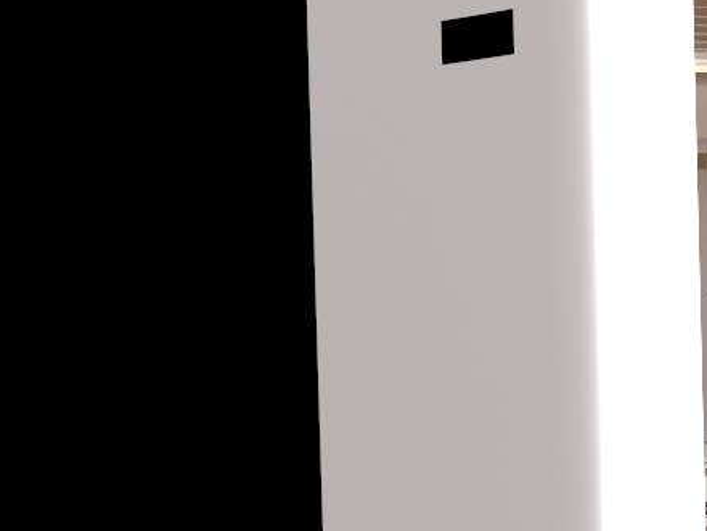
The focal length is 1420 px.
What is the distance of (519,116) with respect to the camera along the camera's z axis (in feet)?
6.67

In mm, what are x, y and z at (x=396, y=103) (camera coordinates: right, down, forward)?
(61, -223, 2008)

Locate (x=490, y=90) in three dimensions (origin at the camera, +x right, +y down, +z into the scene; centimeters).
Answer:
(19, -25, 203)

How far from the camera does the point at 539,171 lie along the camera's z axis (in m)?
2.03

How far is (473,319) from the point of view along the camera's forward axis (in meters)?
2.00

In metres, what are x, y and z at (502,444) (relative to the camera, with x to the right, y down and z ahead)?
(0.21, 0.25, 2.00)

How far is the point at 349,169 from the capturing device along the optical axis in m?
1.99

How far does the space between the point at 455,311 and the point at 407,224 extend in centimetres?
14

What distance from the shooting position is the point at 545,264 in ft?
6.64

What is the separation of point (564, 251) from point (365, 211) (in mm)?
291

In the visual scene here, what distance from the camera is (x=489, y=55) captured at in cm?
203

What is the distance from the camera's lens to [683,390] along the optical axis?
81.4 inches

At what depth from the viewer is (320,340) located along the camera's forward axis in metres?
1.97

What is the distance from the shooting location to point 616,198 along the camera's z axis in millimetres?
2043

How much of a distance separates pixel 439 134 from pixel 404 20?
0.16 metres
